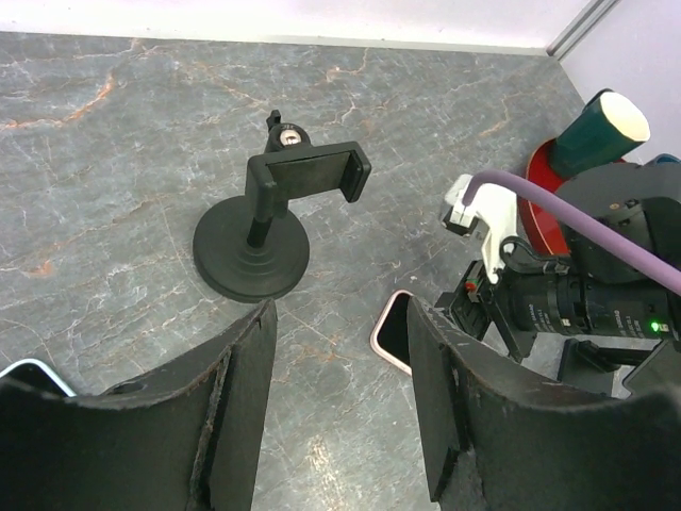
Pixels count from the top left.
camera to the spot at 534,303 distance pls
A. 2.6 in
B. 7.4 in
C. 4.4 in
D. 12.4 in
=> D
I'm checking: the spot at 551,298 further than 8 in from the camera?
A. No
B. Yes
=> B
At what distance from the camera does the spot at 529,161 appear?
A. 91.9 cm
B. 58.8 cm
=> B
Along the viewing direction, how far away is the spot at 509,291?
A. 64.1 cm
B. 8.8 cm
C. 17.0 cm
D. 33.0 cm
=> D
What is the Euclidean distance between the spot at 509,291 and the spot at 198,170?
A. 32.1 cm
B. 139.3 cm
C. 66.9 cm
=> A
